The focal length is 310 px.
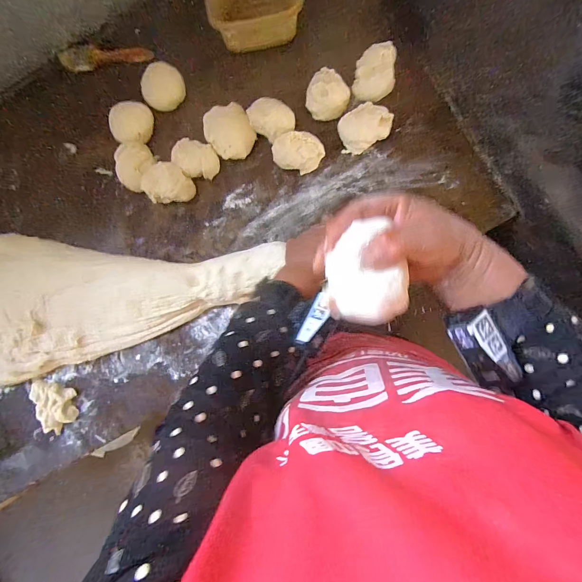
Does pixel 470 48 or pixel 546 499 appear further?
pixel 470 48

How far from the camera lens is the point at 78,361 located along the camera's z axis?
0.538 meters

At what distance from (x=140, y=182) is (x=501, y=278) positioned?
1.779ft

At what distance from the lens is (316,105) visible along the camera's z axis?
530mm

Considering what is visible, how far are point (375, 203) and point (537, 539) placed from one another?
0.722 ft

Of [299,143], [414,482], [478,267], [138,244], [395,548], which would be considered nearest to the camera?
[395,548]

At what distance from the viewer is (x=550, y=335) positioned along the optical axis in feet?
0.808

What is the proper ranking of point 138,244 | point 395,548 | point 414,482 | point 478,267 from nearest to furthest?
1. point 395,548
2. point 414,482
3. point 478,267
4. point 138,244

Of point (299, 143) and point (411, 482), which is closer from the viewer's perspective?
point (411, 482)

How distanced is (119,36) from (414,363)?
784 millimetres

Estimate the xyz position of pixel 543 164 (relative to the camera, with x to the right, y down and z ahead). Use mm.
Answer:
(387, -194, 472)

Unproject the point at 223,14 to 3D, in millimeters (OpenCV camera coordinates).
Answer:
(-113, -467, 521)

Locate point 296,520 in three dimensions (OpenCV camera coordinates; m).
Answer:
(0.003, 0.122, 0.164)

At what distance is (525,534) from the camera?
146 millimetres

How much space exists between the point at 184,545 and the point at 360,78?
2.088ft

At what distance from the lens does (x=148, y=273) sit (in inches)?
20.06

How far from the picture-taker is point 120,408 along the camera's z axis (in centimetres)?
54.7

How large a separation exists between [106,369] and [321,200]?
48.3 centimetres

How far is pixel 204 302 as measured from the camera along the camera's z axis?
1.689 feet

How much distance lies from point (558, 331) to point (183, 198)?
0.534 metres

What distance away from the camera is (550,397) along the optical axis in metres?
0.251

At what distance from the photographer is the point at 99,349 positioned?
53.6cm

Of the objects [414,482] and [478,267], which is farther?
[478,267]
